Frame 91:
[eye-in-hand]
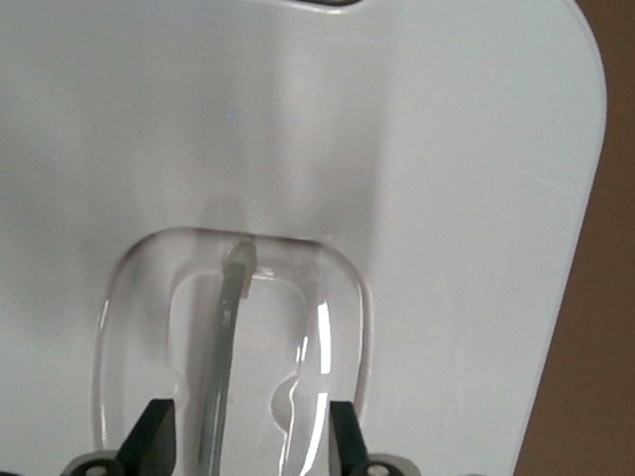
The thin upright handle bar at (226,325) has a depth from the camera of 18.2 cm.
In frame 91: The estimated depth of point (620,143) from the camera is 32.7 cm.
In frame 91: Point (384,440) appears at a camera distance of 19.7 cm.
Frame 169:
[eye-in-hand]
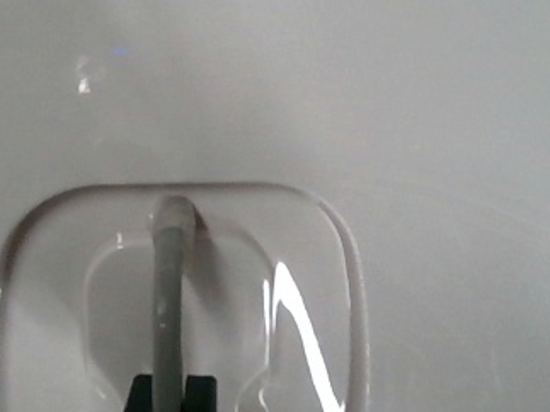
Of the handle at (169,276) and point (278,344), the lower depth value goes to the handle at (169,276).
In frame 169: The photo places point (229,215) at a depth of 16.4 cm.
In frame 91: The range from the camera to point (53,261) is 16.4 cm.
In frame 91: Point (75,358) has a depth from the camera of 17.3 cm.
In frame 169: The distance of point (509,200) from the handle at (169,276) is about 8.6 cm.
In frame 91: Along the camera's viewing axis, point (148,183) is 16.2 cm out.
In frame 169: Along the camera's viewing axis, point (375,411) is 18.2 cm out.
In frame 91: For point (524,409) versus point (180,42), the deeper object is point (524,409).
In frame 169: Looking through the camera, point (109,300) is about 16.1 cm away.
